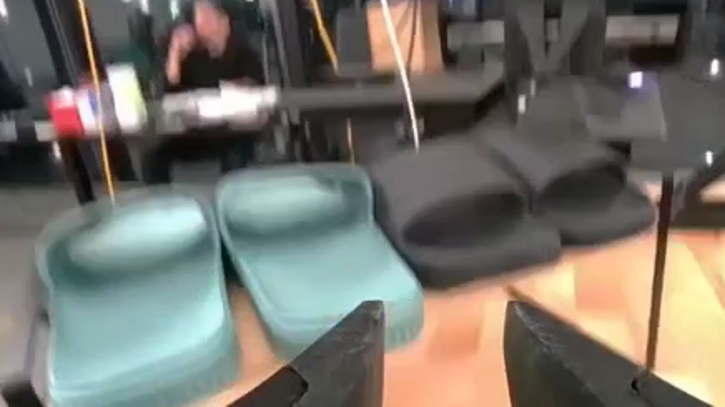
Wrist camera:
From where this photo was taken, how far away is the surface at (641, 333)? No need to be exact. Approximately 49cm.
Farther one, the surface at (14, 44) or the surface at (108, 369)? The surface at (14, 44).
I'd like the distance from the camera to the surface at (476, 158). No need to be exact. Approximately 35cm.
